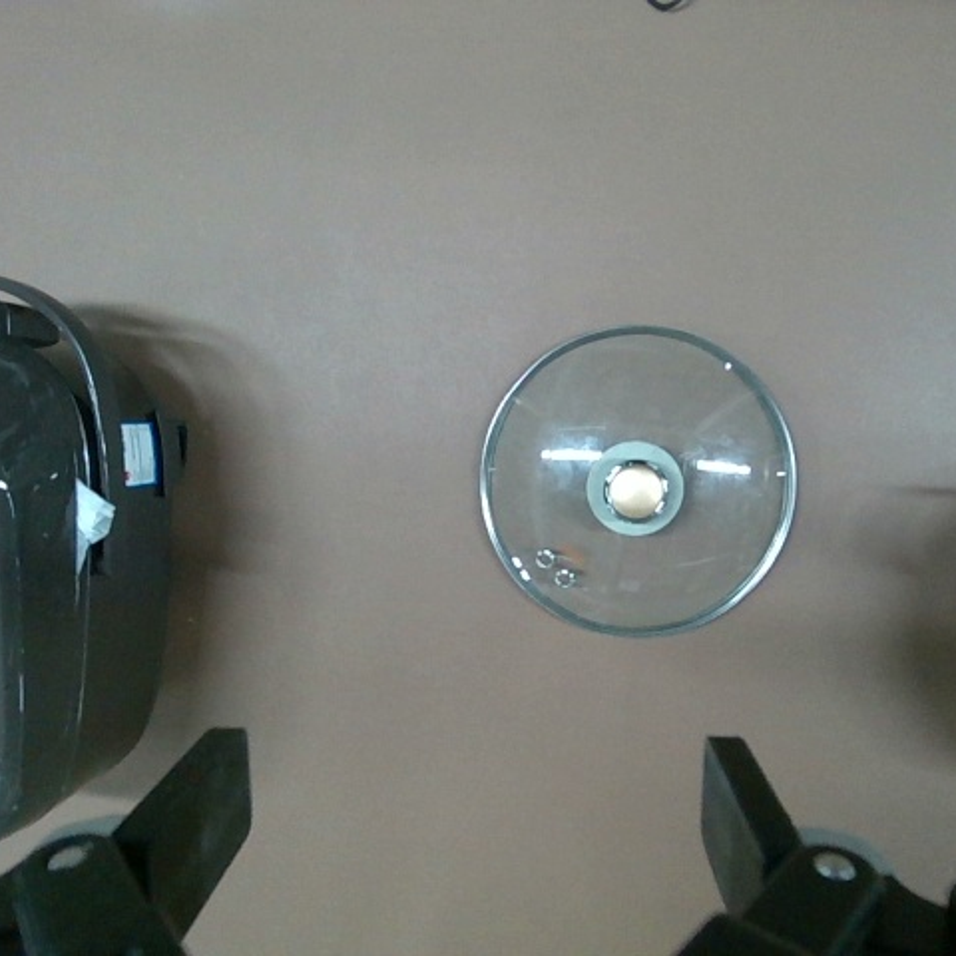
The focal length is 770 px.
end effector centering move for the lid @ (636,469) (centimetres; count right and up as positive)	+8.7, +4.1
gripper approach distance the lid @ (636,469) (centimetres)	38.4
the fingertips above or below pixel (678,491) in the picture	below
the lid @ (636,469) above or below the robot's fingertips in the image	above
